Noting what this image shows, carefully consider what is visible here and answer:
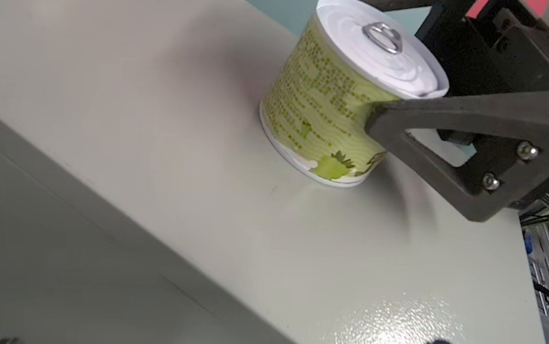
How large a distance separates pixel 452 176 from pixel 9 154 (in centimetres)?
20.0

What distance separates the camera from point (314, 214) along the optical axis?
0.200 m

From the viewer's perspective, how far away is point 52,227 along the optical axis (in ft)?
0.561

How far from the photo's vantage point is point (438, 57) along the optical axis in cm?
24.5

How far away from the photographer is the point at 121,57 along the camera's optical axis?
0.194m

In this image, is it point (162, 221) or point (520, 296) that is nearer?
point (162, 221)

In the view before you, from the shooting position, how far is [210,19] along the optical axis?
10.21 inches

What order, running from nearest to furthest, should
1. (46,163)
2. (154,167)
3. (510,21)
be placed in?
(46,163) → (154,167) → (510,21)

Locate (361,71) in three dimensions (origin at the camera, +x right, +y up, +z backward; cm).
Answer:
(3.6, 4.1, -17.5)

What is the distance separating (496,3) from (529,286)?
151mm

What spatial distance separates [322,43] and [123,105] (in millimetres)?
96

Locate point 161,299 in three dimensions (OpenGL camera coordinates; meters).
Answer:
(-0.050, -0.051, -0.171)

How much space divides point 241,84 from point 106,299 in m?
0.131

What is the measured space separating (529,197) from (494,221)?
0.254 ft

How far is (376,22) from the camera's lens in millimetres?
206

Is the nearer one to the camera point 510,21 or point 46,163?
point 46,163

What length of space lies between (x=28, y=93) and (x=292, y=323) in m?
0.138

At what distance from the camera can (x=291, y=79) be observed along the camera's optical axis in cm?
20.0

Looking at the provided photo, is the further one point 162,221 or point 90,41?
point 90,41

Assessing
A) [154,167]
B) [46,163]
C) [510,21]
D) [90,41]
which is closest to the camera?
[46,163]

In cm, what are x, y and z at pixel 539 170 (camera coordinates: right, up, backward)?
(11.2, 0.2, -18.9)

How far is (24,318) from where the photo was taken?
24.9 centimetres

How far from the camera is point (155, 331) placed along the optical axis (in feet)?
0.621
